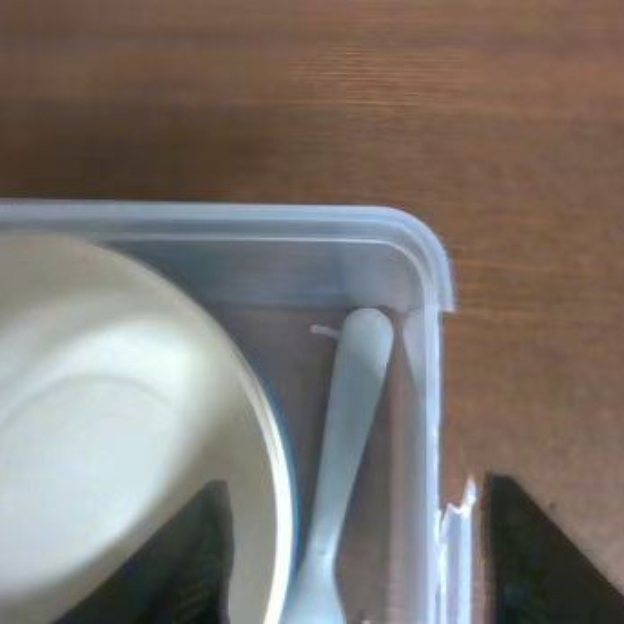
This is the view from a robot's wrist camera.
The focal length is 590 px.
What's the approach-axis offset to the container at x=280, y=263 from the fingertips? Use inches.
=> Approximately 4.6 inches
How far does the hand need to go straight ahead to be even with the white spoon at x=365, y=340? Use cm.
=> Approximately 14.7 centimeters
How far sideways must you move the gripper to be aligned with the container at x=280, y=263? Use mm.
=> Left: 22 millimeters
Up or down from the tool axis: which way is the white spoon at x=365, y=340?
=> Down
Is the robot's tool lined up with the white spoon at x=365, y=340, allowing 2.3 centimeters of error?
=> Nope
